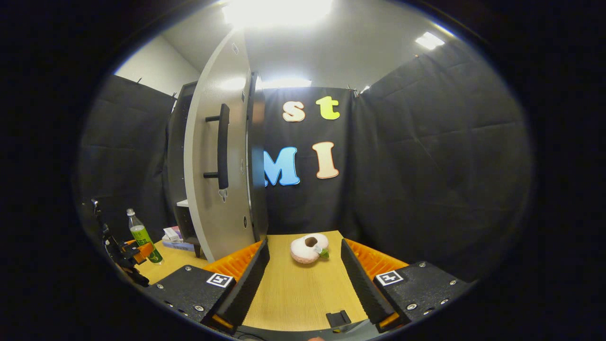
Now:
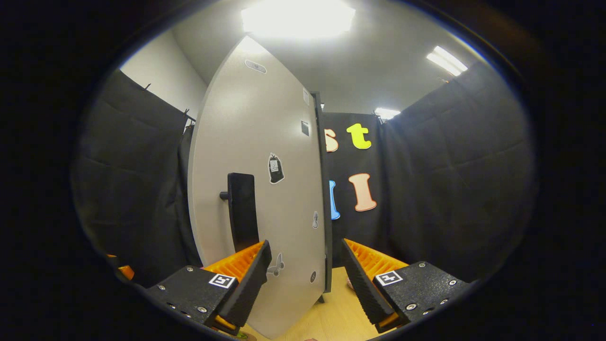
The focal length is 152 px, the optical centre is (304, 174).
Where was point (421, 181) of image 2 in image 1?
[384, 152]
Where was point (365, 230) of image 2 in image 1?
[326, 197]
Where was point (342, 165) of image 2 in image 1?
[306, 134]
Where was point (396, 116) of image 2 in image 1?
[367, 89]
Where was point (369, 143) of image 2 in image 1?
[338, 114]
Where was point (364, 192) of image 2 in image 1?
[327, 160]
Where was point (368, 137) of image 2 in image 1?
[337, 109]
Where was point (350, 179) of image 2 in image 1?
[314, 146]
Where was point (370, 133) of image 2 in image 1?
[341, 105]
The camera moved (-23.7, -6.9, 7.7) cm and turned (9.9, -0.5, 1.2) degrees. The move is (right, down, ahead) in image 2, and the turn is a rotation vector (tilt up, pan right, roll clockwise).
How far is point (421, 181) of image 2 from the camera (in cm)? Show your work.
Same point in image 1: (384, 152)
Lens distortion: too large to triangulate
Depth ≈ 72.7 cm
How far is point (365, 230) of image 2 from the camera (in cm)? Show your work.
Same point in image 1: (326, 197)
Lens distortion: too large to triangulate
Depth ≈ 88.5 cm
